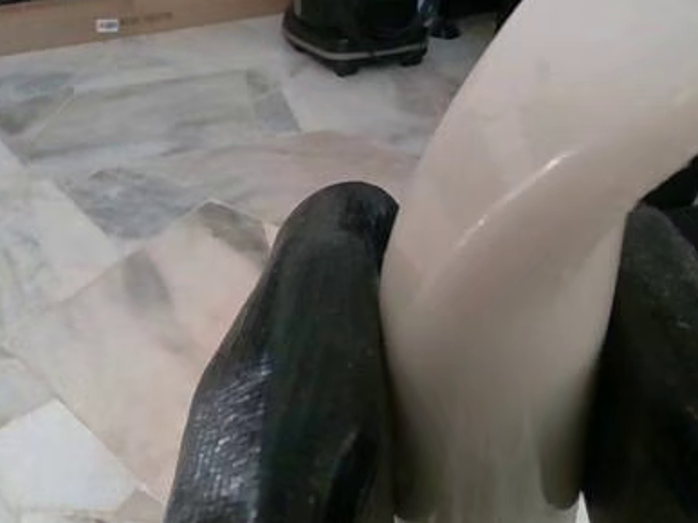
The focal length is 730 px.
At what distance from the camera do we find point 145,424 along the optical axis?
2.986 ft

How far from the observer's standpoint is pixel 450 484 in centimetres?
7.1

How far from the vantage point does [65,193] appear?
1.236m

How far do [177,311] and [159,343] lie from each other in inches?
2.46

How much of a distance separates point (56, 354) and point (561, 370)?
101.4cm

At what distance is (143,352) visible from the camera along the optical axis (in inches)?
39.06

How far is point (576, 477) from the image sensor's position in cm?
7.3

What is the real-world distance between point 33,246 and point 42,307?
0.139 metres

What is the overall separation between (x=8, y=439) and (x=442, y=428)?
37.14 inches

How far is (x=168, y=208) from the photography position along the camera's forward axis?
121.8 cm

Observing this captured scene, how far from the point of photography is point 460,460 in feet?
0.224

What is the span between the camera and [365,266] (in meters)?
0.068

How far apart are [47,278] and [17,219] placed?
162 millimetres

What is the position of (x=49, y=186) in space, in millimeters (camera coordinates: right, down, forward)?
(-507, -129, 1247)

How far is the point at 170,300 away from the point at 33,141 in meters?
0.509

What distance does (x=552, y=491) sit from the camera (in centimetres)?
7.2

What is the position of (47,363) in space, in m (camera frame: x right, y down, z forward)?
(-0.392, 0.131, 0.973)

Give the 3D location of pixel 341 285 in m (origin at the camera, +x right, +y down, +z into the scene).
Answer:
(-0.001, 0.002, 0.065)
